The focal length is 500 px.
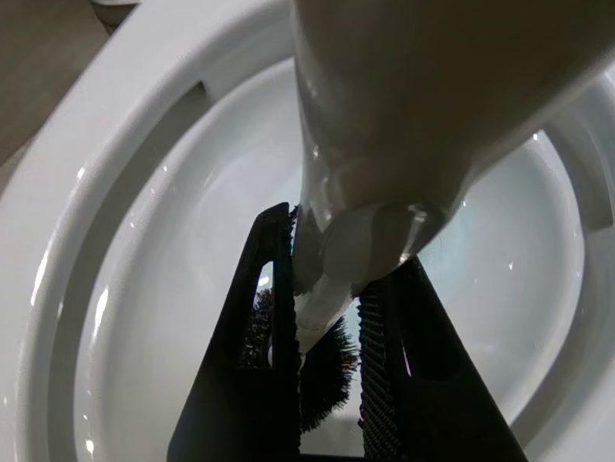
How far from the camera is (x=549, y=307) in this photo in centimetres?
33.5

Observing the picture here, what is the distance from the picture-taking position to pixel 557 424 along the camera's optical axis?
0.851 feet

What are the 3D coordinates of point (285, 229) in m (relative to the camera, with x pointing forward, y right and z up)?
(0.112, -0.005, 0.000)

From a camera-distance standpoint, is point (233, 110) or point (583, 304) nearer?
point (583, 304)

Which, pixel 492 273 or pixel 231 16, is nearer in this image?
pixel 231 16

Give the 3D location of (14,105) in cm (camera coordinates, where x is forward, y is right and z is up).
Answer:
(66.5, -40.7, 17.4)

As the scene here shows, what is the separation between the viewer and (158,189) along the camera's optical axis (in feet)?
1.11

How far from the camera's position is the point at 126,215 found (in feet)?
1.06

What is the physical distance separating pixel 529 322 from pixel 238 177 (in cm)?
23.5

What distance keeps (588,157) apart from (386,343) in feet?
0.95

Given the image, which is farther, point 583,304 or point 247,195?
point 247,195

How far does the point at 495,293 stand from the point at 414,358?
0.31 m

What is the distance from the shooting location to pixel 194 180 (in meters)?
0.36

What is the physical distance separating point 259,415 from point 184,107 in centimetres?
28.0

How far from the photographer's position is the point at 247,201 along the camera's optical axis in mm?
404

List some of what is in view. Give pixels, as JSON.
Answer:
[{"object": "toilet brush", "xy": [397, 84]}]

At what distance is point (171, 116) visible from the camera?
31.4 centimetres

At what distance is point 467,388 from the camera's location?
0.08 meters
